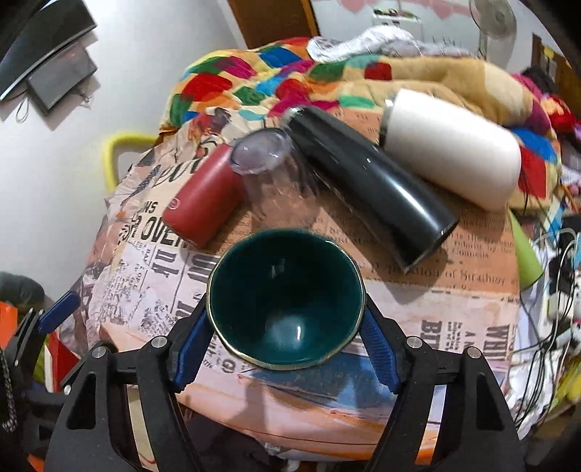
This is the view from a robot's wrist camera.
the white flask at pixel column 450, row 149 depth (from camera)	13.6 cm
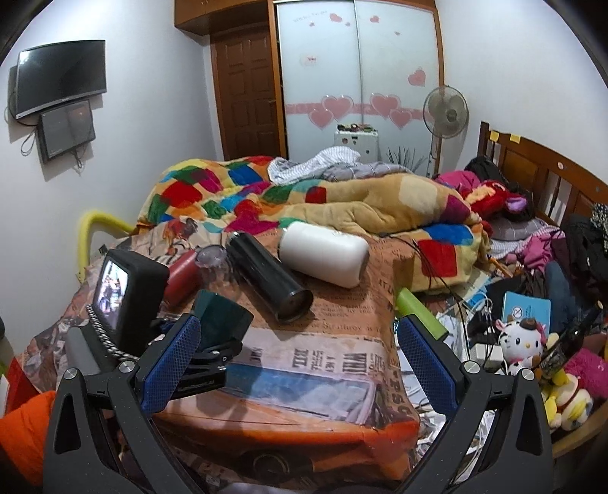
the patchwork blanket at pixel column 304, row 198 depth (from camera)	84.9 cm
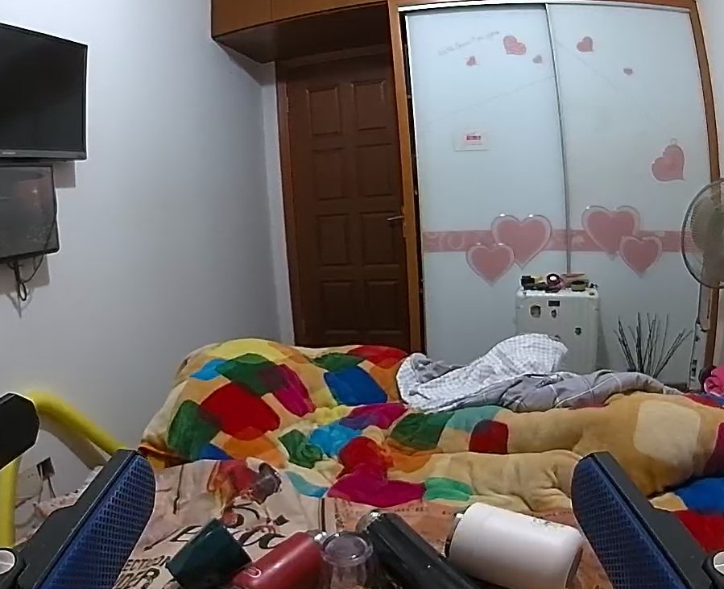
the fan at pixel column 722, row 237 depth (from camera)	150.9 cm
